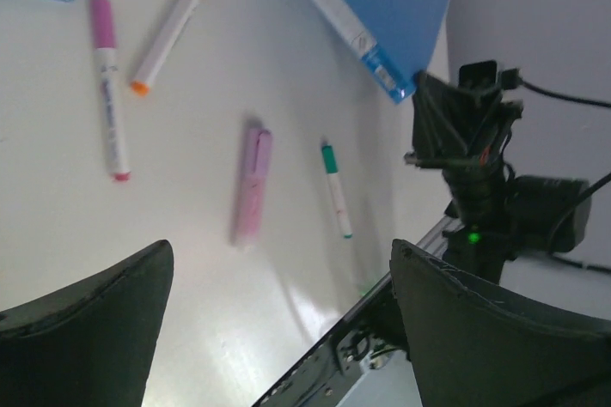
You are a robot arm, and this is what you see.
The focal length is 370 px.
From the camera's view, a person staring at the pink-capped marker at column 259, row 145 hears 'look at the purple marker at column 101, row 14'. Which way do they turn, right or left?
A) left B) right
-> A
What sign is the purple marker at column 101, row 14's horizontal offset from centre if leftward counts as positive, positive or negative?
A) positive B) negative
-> A
